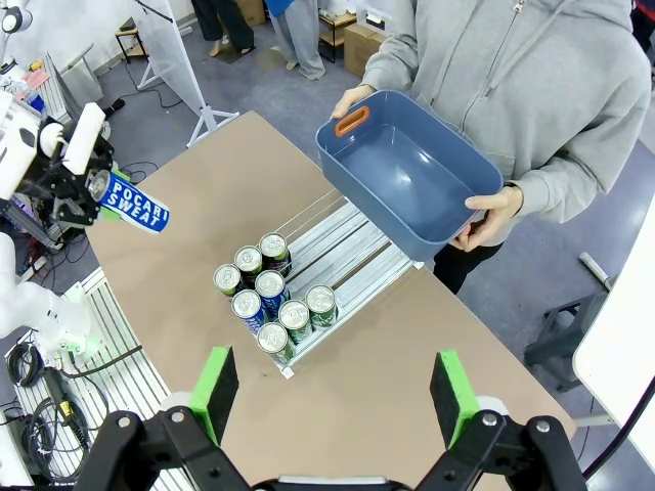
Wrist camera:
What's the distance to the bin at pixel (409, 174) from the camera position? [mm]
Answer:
Approx. 652 mm.
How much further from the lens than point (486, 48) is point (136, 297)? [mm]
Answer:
Approx. 295 mm.
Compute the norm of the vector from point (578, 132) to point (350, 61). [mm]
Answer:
Approx. 2074 mm.
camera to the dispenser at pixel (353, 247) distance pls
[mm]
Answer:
Approx. 810 mm.
